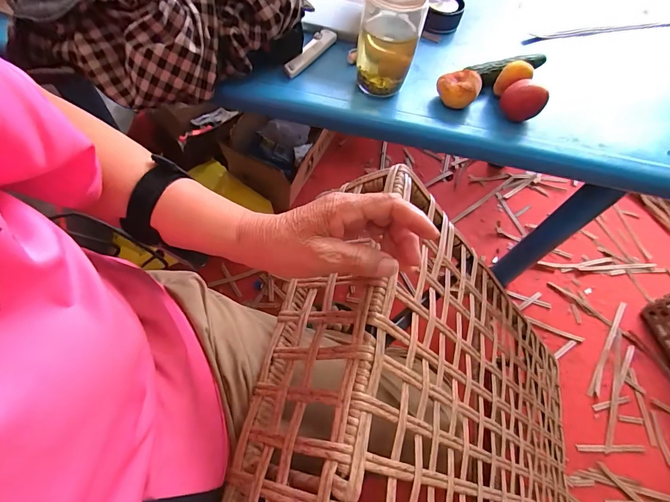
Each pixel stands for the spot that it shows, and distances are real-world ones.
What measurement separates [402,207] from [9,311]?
0.236 metres

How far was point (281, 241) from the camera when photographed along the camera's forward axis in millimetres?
280

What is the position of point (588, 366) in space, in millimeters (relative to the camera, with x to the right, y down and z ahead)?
(577, 264, 865)

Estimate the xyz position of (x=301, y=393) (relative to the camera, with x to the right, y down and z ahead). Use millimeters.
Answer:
(-29, 122, 321)

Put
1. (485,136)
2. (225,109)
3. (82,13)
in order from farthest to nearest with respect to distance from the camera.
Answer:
(225,109) → (485,136) → (82,13)

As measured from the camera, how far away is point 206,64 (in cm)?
42.8

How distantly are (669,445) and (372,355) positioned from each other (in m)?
0.883

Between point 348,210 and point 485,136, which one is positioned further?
point 485,136

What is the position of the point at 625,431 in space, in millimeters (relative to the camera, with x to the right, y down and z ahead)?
(612, 381, 803)

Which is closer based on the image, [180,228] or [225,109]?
[180,228]

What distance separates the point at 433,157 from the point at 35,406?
1.080 metres

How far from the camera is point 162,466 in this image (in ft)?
0.877

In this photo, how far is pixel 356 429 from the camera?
28.0 cm

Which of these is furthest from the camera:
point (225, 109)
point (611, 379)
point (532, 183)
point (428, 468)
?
point (532, 183)

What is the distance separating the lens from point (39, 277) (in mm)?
164

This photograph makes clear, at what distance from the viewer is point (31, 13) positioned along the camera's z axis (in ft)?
1.195

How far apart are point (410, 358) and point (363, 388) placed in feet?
0.237

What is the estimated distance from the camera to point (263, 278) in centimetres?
89.7

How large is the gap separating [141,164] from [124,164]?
12 mm

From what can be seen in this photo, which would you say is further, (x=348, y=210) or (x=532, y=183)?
(x=532, y=183)

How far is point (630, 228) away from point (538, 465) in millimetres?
841

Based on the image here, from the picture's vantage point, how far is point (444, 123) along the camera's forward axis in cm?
51.0

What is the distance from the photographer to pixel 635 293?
0.967 m
